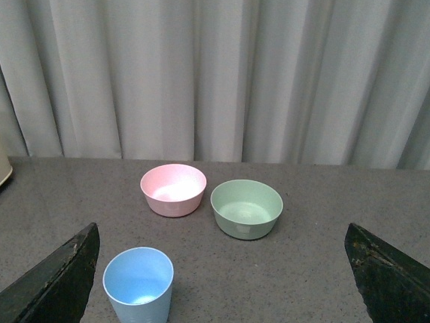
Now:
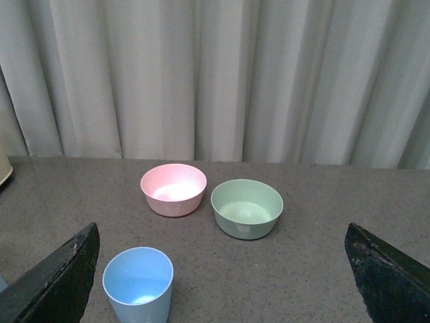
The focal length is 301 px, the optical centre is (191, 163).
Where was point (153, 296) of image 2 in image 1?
[153, 296]
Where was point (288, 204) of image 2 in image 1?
[288, 204]
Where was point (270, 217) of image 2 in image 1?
[270, 217]
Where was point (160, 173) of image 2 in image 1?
[160, 173]
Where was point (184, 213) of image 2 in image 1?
[183, 214]
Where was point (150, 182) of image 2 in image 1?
[150, 182]
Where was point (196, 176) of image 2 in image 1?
[196, 177]
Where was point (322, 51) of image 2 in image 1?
[322, 52]
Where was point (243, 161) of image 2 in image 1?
[243, 161]
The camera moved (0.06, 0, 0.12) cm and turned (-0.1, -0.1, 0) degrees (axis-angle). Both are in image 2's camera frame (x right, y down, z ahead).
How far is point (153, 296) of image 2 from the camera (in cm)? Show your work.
Same point in image 1: (153, 296)
Lens distortion: small
With the camera's turn undone = (153, 296) rotated by (0.1, 0.1, 0) degrees = (154, 295)
Parallax in x = 154 − 153 = 1 px, too small to triangulate
Depth by eye ≈ 38.7 cm
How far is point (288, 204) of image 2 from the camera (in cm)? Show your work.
Same point in image 1: (288, 204)
Lens distortion: small
With the camera's turn undone = (288, 204) rotated by (0.1, 0.1, 0) degrees = (289, 203)
Parallax in x = 289 − 288 = 1 px, too small to triangulate
Depth by eye ≈ 56.1 cm
